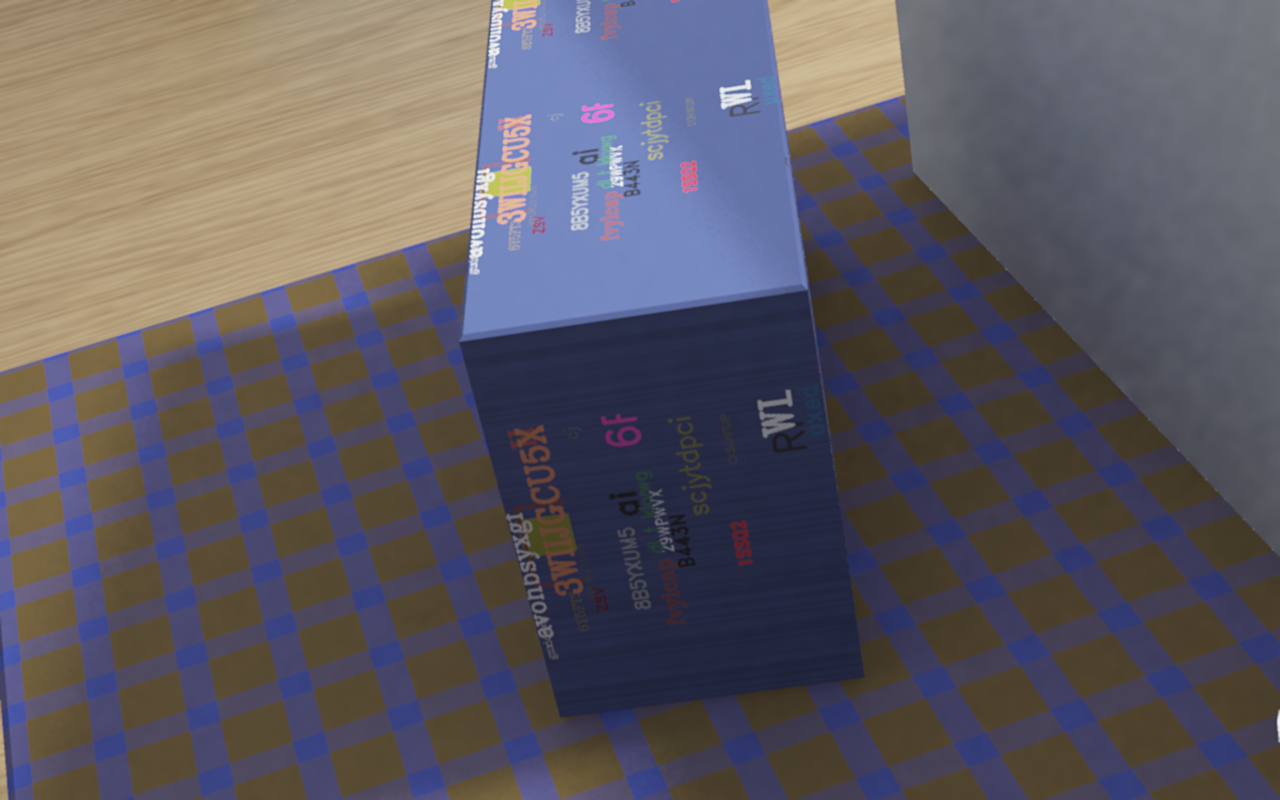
- Tell me the distance from the viewpoint to the box at pixel 653,355.
- 0.355 m
- Tell me the distance from the viewpoint to the spot at pixel 189,177.
- 1.944 m
- Tell me the distance from the viewpoint to the spot at pixel 718,60.
- 0.414 m
- Tell me the distance from the viewpoint to the spot at pixel 524,719.
- 0.407 m
- Tell me the distance from the viewpoint to the spot at pixel 915,12.
- 0.502 m
- Tell me the distance from the viewpoint to the spot at pixel 759,612.
- 0.389 m
- Length of the straight line joining the box at pixel 653,355 and the spot at pixel 759,612?
- 0.061 m
- Find the distance between the spot at pixel 282,165 and the camera.
- 1.933 m
